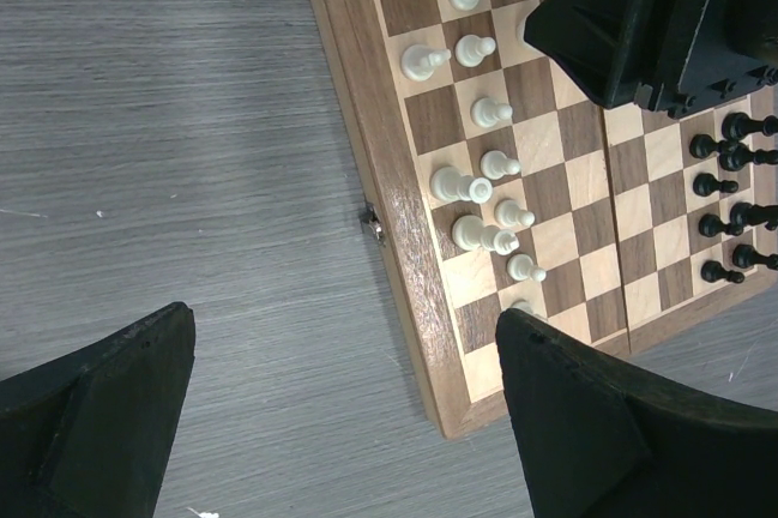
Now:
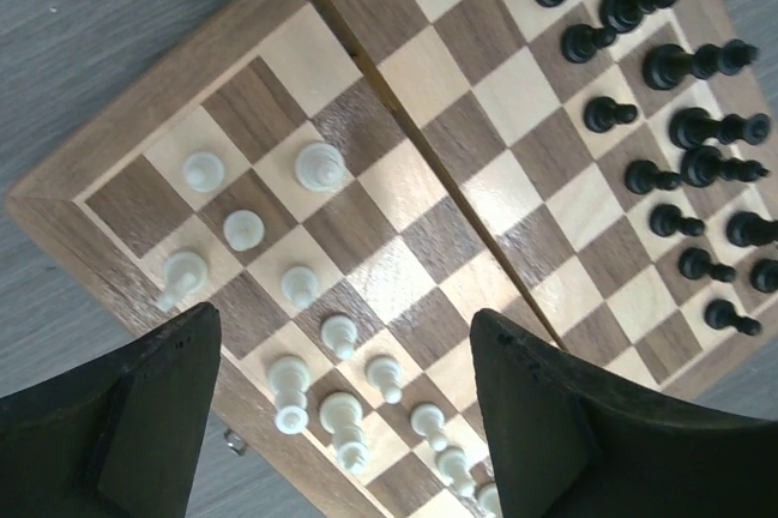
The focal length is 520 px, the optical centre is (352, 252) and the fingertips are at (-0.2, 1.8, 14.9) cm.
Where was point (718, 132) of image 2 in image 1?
[763, 127]
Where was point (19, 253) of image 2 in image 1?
out of view
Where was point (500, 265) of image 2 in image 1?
[605, 167]
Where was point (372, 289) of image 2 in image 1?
[523, 145]
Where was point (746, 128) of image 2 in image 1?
out of view
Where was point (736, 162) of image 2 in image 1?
[764, 151]
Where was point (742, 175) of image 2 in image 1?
[769, 160]
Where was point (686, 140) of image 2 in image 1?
[735, 133]
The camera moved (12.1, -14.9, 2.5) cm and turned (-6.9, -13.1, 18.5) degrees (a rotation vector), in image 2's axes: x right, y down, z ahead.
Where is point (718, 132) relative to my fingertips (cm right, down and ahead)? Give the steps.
Same point in image 1: (763, 127)
Lens distortion: small
With the camera's turn undone = (763, 127) rotated by (6.9, 13.1, -18.5) degrees = (938, -172)
Shift in y = -172 - 132 = -304 px
Pixels from centre = -172 - 252 = -424 px
Depth = (focal length × move down - pixels from centre × move ahead) / shift = (520 × (-14.9) - (-424) × 2.5) / (-304) = (-7748 - (-1060)) / (-304) = -6688 / (-304) = 22.0 cm
Right of the camera ≈ 15.7 cm
Down from the camera ≈ -5.1 cm
From the fingertips = (right, down, depth) - fingertips = (15.7, -5.1, 22.0) - (-0.2, 1.8, 14.9) = (15.9, -6.9, 7.1) cm
Would the fingertips close on that exact spot? no
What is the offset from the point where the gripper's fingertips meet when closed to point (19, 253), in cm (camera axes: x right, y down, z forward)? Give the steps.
Same point in image 1: out of view, so can't triangulate
Estimated depth ≈ 22.8 cm
Right of the camera = (x - centre x) × depth / focal length = (19 - 352) × 22.8 / 520 = -14.6 cm
Down from the camera = (y - centre y) × depth / focal length = (253 - 252) × 22.8 / 520 = 0.0 cm
From the fingertips = (right, down, depth) - fingertips = (-14.6, 0.0, 22.8) - (-0.2, 1.8, 14.9) = (-14.4, -1.8, 7.9) cm
Would the fingertips close on that exact spot? no
